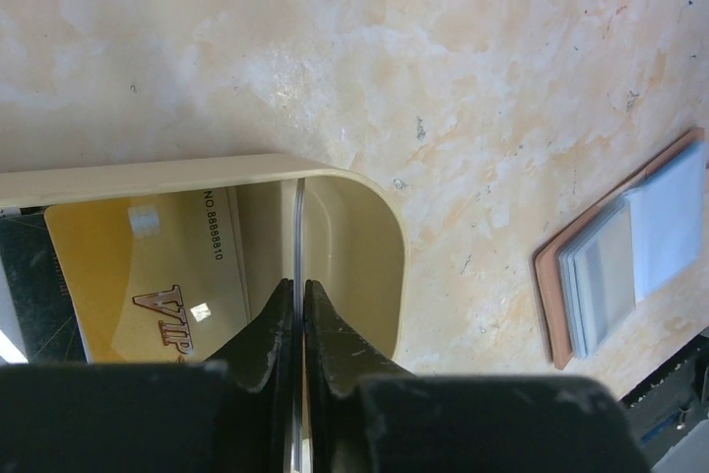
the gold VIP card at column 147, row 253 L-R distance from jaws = left by 5.3 cm
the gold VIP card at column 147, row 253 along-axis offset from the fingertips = 0.8 cm
